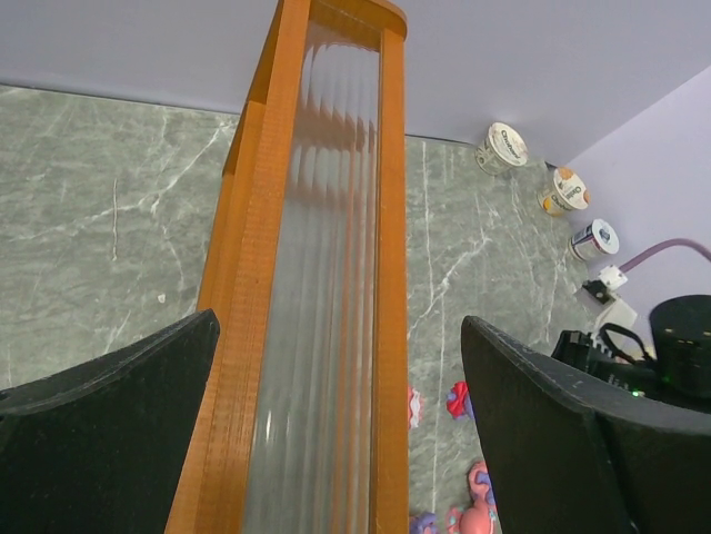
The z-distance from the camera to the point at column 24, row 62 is 500 mm.
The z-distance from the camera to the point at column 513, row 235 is 803 mm.
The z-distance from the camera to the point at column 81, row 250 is 473 mm.
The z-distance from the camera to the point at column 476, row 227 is 765 mm.
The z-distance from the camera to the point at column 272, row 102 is 289 mm.
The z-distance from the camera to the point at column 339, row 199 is 292 mm.
